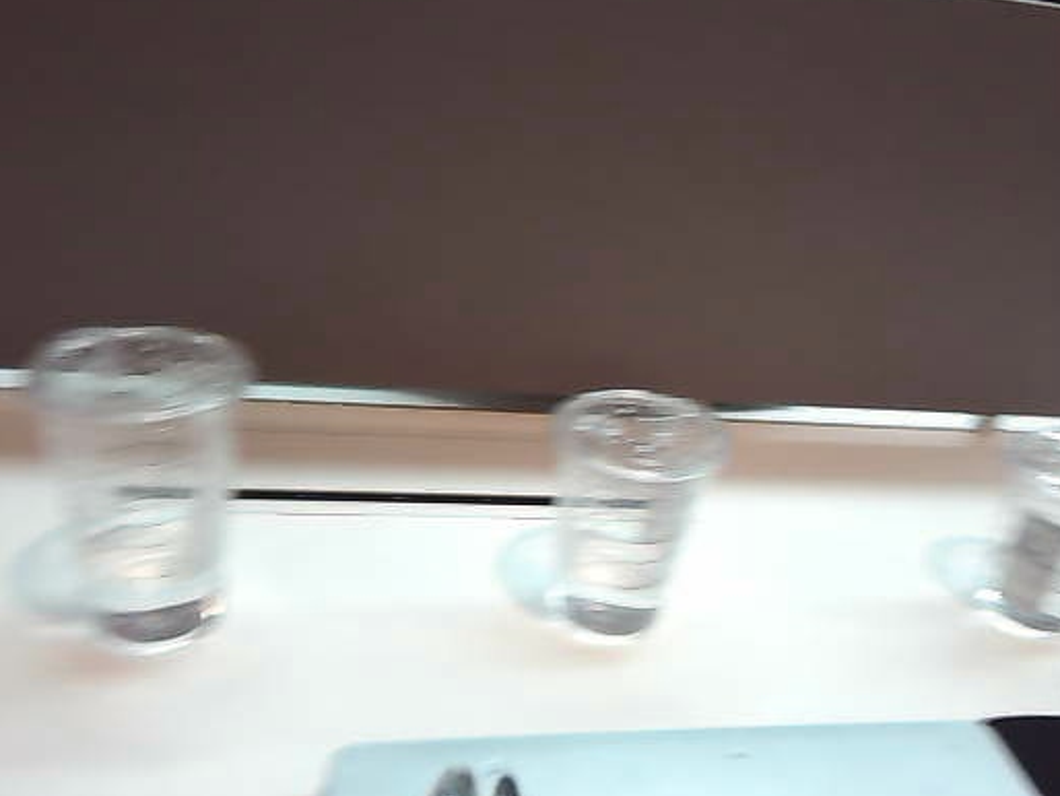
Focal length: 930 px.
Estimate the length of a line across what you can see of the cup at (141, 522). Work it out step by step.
Actual size ~ 16.3 cm
Edges: (141, 328), (141, 650)
Apparent size = 650 - 328 = 322 px
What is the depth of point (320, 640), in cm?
50.6
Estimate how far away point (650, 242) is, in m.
0.690
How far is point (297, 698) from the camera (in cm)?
46.8
